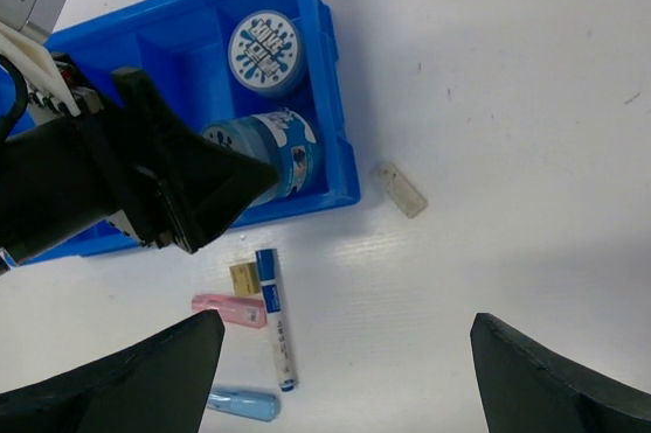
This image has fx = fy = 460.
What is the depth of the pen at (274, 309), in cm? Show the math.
True size ≈ 14.0 cm
Opposite edges: (264, 250), (288, 390)
Size in pixels = √((288 - 264)² + (390 - 250)²) = 142 px
Distance from the camera = focal length × true size / size in pixels = 460 × 14.0 / 142 = 45.4 cm
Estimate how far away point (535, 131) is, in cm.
39.0
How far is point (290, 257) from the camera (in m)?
0.45
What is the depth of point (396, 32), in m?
0.41
